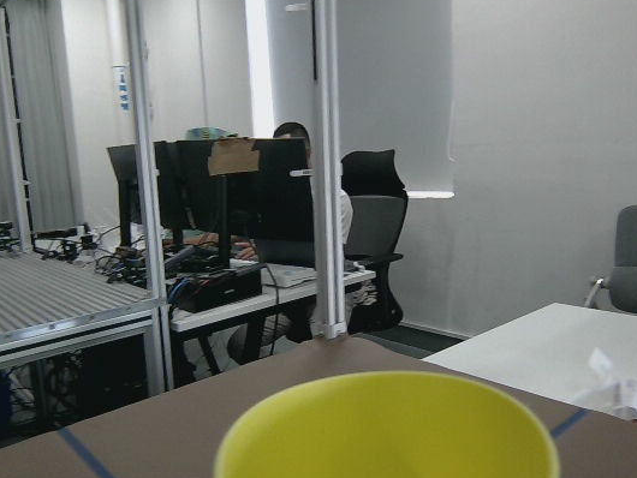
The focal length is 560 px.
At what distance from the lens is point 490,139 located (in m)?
2.408

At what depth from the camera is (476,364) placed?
2.952ft

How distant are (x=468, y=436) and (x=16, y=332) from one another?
1130 millimetres

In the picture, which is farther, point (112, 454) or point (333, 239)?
point (333, 239)

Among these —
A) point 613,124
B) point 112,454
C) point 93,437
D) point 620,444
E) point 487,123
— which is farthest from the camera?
point 487,123

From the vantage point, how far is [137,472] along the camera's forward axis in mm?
520

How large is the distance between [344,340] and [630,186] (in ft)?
5.149

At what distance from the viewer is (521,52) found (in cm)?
226.5

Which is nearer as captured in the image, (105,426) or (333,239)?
(105,426)

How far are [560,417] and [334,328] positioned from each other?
399mm

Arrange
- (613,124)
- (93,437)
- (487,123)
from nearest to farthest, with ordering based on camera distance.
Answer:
1. (93,437)
2. (613,124)
3. (487,123)

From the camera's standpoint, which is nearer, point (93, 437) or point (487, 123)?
point (93, 437)

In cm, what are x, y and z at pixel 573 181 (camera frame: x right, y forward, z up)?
(99.0, 213.3, 22.2)

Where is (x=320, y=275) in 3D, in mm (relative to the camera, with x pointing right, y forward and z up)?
(3, 890, -58)

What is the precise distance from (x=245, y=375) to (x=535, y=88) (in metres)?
1.935

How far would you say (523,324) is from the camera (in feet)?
3.423

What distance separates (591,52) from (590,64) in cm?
4.3

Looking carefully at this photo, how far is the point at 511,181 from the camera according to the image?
234.6 centimetres

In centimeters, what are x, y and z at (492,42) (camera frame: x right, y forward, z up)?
(73.7, 236.5, 83.4)

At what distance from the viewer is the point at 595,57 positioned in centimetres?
203.5

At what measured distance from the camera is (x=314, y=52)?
850 millimetres

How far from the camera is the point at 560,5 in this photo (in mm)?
2123

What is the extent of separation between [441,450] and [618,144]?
2162mm
